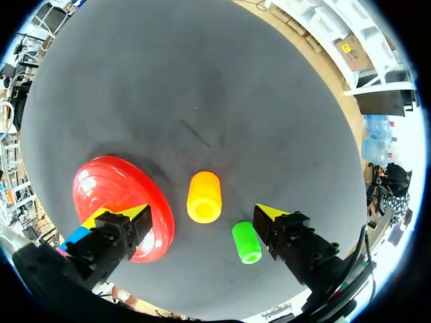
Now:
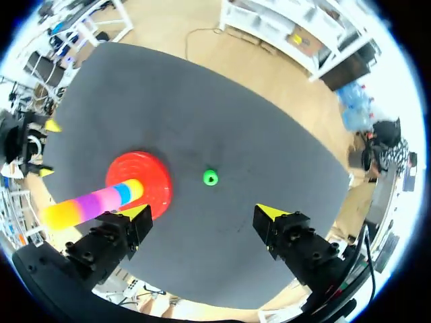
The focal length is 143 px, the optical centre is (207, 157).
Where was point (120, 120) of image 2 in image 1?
[96, 89]
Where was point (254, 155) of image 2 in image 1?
[310, 204]
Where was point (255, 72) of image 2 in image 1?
hidden
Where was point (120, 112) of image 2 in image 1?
[99, 74]
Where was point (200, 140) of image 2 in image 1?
[244, 168]
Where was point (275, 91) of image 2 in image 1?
hidden
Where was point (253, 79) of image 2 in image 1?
hidden
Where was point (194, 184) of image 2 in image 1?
[211, 233]
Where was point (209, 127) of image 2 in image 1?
[269, 145]
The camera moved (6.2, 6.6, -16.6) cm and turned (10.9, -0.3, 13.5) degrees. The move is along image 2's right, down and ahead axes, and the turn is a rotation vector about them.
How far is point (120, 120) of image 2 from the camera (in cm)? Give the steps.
In image 1: (96, 89)
Lens distortion: too large to triangulate
Depth by eye ≈ 31.2 cm
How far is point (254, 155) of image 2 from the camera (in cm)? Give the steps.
In image 1: (310, 204)
Lens distortion: too large to triangulate
Depth by eye ≈ 31.4 cm
